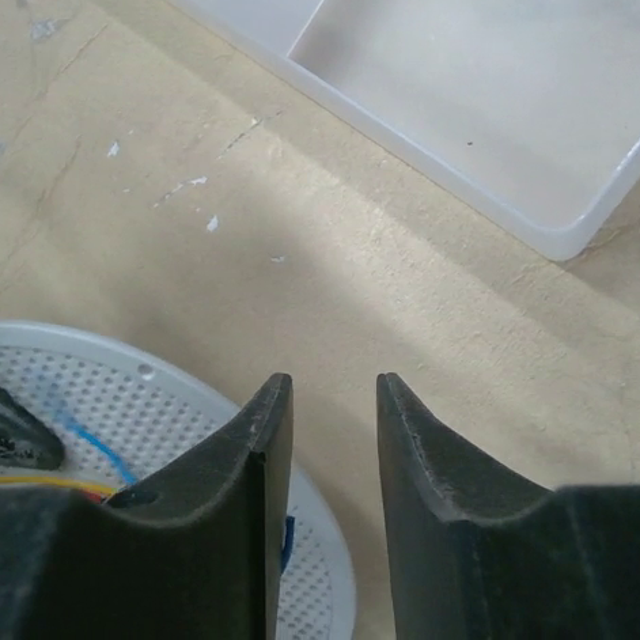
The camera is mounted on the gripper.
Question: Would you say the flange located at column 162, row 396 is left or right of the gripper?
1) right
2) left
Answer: 2

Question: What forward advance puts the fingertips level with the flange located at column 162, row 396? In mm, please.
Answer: 11 millimetres

